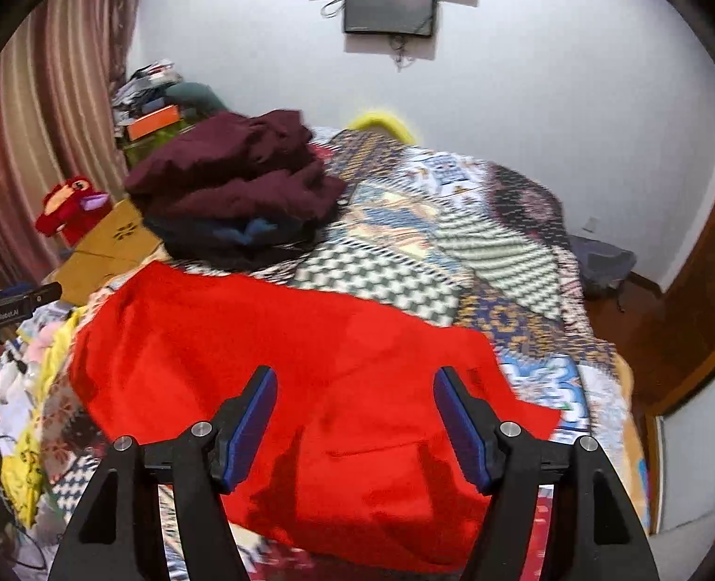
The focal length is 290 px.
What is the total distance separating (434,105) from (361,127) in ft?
1.22

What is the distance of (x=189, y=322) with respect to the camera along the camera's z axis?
0.913 ft

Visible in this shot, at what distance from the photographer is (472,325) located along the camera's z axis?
34.7 centimetres

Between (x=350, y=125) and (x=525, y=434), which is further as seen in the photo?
(x=350, y=125)

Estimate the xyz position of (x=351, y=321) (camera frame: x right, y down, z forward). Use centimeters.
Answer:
(-0.6, 3.3, 30.9)

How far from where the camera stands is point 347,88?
111.1 cm

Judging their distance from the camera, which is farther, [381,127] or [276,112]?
[381,127]

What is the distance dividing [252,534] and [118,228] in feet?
2.78

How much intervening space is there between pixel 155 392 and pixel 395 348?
23.4 centimetres

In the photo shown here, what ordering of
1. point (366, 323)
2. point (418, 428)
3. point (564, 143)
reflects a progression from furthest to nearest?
1. point (564, 143)
2. point (366, 323)
3. point (418, 428)

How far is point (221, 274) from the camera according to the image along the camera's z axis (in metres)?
0.39

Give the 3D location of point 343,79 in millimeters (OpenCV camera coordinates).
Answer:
(-61, -985, 1082)

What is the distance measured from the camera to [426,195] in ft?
1.79

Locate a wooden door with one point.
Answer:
[698,290]

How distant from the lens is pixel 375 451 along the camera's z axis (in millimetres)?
165

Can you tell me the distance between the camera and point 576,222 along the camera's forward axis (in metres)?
1.20

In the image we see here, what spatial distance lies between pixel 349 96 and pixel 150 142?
1.02 m

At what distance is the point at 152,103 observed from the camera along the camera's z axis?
0.88 metres
